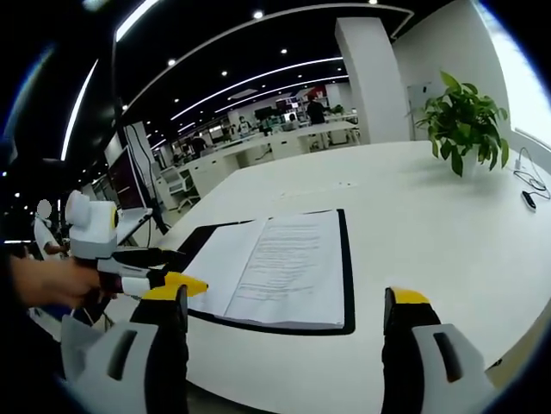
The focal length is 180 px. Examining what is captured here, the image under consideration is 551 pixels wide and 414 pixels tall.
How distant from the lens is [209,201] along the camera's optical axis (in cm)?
81.9

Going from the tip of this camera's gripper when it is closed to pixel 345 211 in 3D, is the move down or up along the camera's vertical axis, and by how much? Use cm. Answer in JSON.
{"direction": "up", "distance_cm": 6.2}

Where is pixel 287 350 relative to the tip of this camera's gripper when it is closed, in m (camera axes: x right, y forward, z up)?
(0.003, 0.065, -0.122)

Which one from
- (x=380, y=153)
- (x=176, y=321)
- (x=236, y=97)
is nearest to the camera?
(x=176, y=321)

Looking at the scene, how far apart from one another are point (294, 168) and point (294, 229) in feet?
1.74

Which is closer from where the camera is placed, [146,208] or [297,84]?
[146,208]

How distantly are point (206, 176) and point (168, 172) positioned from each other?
38.30 inches

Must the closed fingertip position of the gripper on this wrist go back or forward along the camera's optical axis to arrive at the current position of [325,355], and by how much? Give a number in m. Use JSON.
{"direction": "forward", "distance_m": 0.046}

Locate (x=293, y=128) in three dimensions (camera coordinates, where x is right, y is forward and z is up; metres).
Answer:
(0.246, 3.941, 1.933)

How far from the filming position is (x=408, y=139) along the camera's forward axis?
2219 millimetres

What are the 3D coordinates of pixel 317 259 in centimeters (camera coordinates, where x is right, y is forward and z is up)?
(6.3, 31.8, -8.5)

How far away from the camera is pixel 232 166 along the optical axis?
9.275 feet

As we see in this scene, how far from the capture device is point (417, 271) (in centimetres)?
22.8

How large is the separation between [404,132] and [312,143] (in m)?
2.63

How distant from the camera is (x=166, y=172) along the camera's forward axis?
113.91 inches

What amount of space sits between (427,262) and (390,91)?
282.9 centimetres

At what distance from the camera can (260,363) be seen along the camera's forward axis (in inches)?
7.02

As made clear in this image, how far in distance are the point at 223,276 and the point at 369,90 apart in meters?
2.83

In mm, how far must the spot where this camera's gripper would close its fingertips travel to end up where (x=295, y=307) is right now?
138

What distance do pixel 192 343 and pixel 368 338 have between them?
0.27 metres

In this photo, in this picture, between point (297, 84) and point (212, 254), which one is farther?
point (297, 84)

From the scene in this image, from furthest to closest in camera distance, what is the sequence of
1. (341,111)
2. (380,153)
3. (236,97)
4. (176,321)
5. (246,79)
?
(236,97) → (341,111) → (246,79) → (380,153) → (176,321)

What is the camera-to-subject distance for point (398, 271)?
0.24 metres

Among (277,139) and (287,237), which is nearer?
(287,237)

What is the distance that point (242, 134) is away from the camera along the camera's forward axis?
5.55 metres

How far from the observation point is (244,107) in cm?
563.9

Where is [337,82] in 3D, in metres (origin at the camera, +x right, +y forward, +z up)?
(1.975, 5.093, 4.622)
